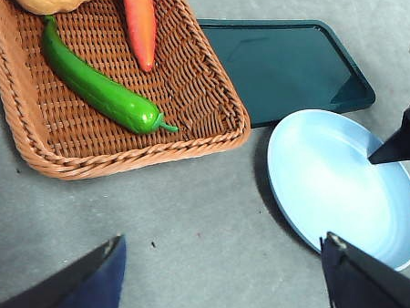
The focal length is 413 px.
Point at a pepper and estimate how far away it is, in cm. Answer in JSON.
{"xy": [96, 80], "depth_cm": 35.8}
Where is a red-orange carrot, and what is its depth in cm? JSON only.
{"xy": [138, 4], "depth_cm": 42.7}
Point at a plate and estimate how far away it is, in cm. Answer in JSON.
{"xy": [346, 186], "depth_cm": 46.3}
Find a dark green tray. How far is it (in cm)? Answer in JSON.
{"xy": [292, 63], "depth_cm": 54.4}
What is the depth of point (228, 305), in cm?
33.5
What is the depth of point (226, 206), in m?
0.386
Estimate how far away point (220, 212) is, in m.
0.380
